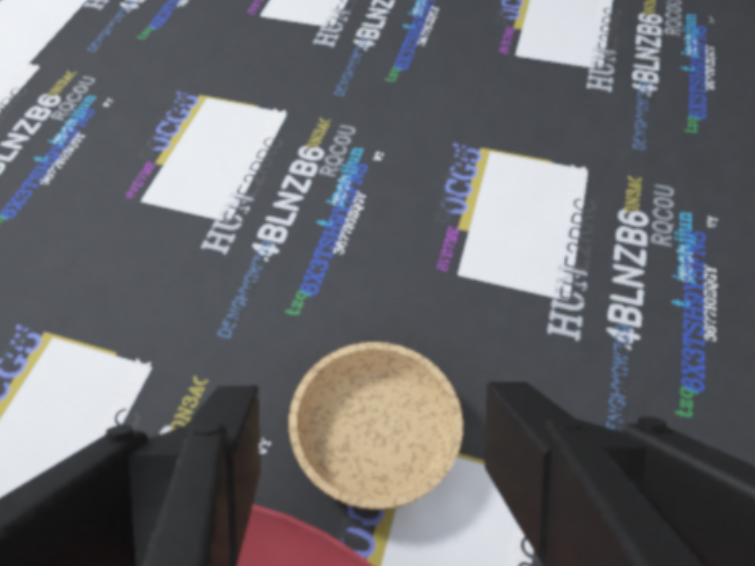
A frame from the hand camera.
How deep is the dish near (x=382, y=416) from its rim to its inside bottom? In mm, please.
About 11 mm
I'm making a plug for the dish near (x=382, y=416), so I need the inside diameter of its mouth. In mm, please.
About 54 mm
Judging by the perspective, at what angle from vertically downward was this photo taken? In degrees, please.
About 34 degrees
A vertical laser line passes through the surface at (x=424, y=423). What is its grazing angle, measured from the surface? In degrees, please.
About 90 degrees
